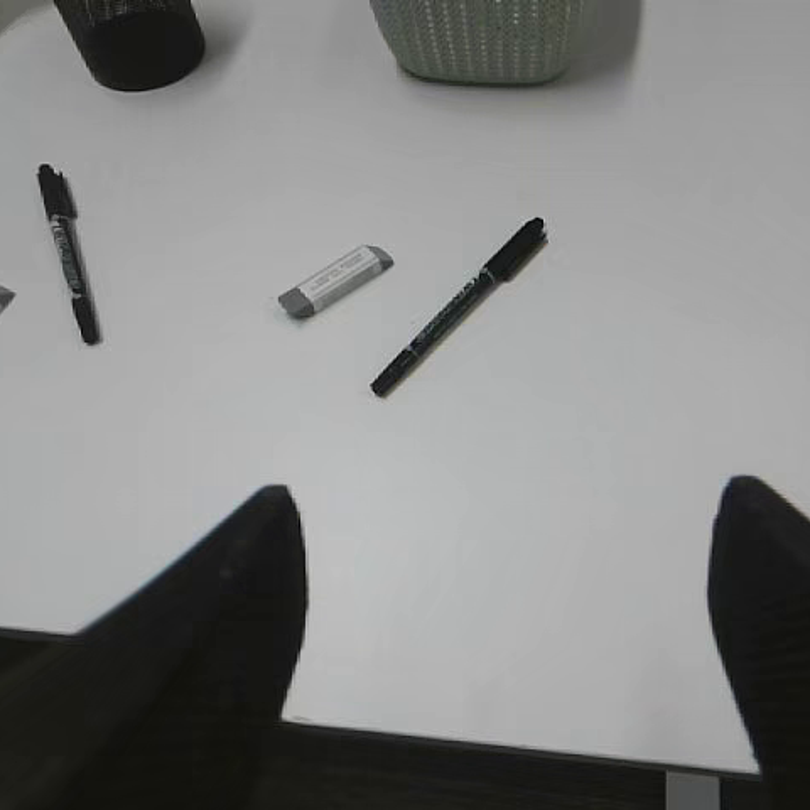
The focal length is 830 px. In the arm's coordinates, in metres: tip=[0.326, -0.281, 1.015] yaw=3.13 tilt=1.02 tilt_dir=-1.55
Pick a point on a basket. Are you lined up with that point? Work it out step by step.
Basket: at (475, 37)
Going straight down, the gripper lands at: (536, 791)
Gap right in the image ≈ -0.022 m
Gap up in the image ≈ 0.401 m
Image right, in the arm's axes = (cos(yaw), sin(yaw)) = (cos(3.13), sin(3.13)) = (-1.000, 0.012)
Image up, in the arm's axes = (-sin(yaw), cos(yaw)) = (-0.012, -1.000)
Move = gap right × image right + gap up × image up = -0.022 × (-1.000, 0.012) + 0.401 × (-0.012, -1.000) = (0.017, -0.401) m
New position = tip + move = (0.326, -0.281) + (0.017, -0.401) = (0.343, -0.682) m
Distance to move = √(0.017² + (-0.401)²) = 0.401 m
Lined up (within 0.02 m)? 0.401 ≥ 0.02, so no
